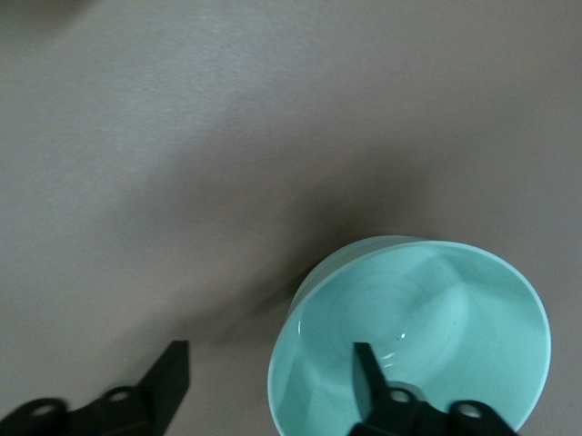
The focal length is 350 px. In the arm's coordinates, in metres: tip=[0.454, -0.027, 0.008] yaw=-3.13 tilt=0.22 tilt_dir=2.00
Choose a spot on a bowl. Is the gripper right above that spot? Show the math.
Bowl: pixel (436, 300)
Going straight down, the gripper lands at: (271, 355)
Offset right in the picture ≈ 0.089 m
Offset up in the picture ≈ 0.012 m
Picture right, in the arm's axes = (cos(yaw), sin(yaw)) = (cos(-3.13), sin(-3.13)) = (-1.000, -0.012)
Picture up, in the arm's axes = (-sin(yaw), cos(yaw)) = (0.012, -1.000)
Move = offset right * picture right + offset up * picture up = 0.089 * (-1.000, -0.012) + 0.012 * (0.012, -1.000) = (-0.089, -0.013) m
Target = tip + move = (0.454, -0.027) + (-0.089, -0.013) = (0.365, -0.040) m
Length of the move = sqrt((-0.089)^2 + (-0.013)^2) = 0.090 m
Lined up (within 0.02 m)? 0.090 >= 0.02, so no
